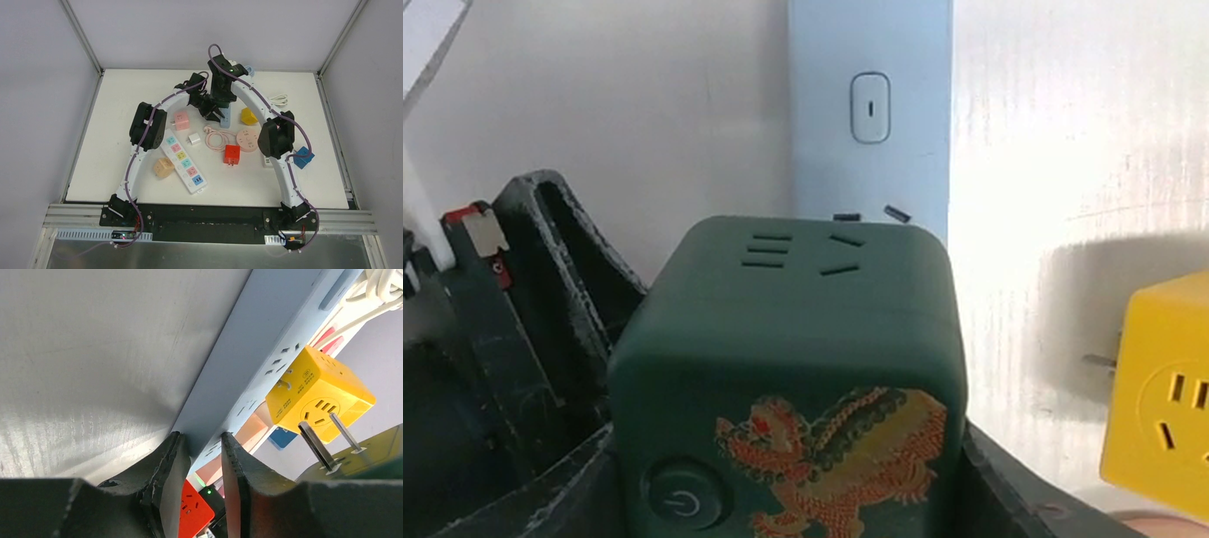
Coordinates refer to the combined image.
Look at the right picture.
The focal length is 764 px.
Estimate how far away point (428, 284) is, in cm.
14.8
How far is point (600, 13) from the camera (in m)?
0.225
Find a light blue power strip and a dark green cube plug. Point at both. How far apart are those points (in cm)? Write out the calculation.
Light blue power strip: pixel (868, 86), depth ~ 20.4 cm
Dark green cube plug: pixel (788, 392), depth ~ 10.9 cm
Offset across the image ~ 7.7 cm
Depth offset = 20.4 - 10.9 = 9.5 cm
Total distance = sqrt(offset across the image**2 + depth offset**2) = sqrt(7.7**2 + 9.5**2) = 12.2 cm
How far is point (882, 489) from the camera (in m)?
0.115
